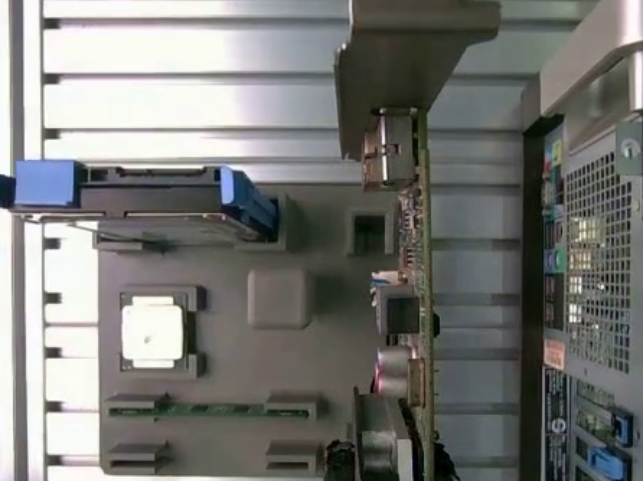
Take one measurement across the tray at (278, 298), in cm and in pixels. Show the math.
Actual size: about 20.2 cm
Edges: (97, 330), (378, 336)
Apparent size = sqrt((378 - 97)^2 + (336 - 330)^2) = 281 px
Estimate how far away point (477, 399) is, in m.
0.413
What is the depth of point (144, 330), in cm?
39.0
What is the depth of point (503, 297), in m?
0.411
